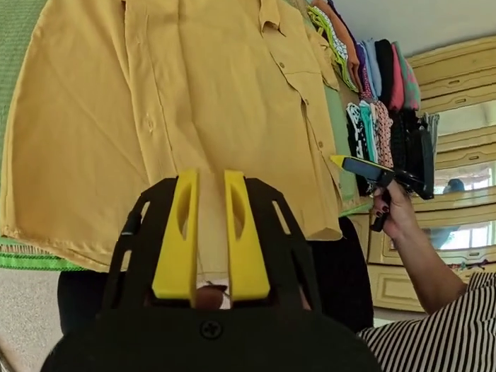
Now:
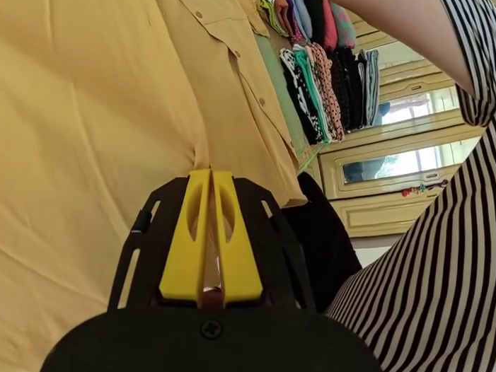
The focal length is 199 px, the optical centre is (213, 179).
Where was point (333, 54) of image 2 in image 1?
[397, 114]
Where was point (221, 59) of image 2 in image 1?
[294, 105]
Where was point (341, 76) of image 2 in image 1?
[402, 136]
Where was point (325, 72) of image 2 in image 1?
[384, 130]
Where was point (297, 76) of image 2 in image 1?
[359, 129]
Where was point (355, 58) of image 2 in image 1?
[418, 121]
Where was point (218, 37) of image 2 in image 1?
[294, 86]
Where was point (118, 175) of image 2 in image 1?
[209, 159]
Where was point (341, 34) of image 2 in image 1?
[407, 95]
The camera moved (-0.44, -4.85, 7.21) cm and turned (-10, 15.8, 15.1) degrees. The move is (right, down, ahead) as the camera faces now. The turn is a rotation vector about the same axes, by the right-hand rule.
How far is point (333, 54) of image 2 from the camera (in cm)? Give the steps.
In image 1: (397, 114)
Lens distortion: too large to triangulate
Depth by eye ≈ 71.4 cm
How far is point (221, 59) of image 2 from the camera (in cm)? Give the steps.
In image 1: (294, 105)
Lens distortion: too large to triangulate
Depth by eye ≈ 27.2 cm
